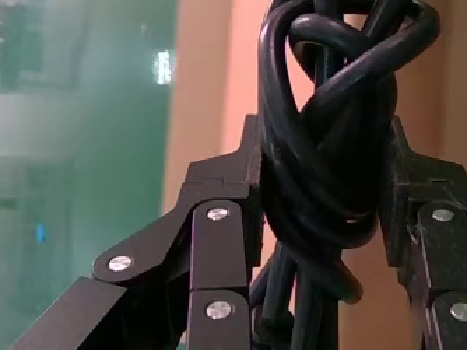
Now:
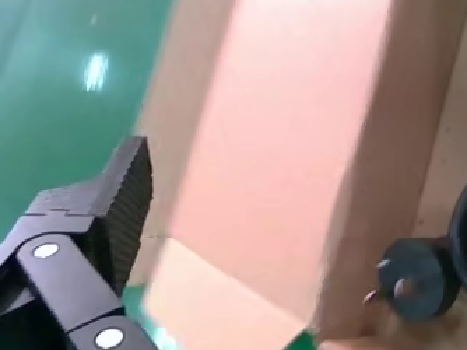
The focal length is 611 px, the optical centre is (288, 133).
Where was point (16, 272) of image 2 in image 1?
on the gripper
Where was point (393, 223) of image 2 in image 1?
hidden
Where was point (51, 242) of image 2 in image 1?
on the gripper
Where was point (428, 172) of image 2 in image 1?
hidden
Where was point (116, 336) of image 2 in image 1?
on the gripper
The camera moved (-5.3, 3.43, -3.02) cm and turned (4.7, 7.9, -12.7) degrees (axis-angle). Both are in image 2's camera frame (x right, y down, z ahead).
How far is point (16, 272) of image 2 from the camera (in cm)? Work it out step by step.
In image 1: it moves with the camera, so can't triangulate
Estimated depth ≈ 11.0 cm
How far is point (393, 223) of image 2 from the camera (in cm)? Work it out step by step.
In image 1: hidden, so can't triangulate
Estimated depth ≈ 30.5 cm
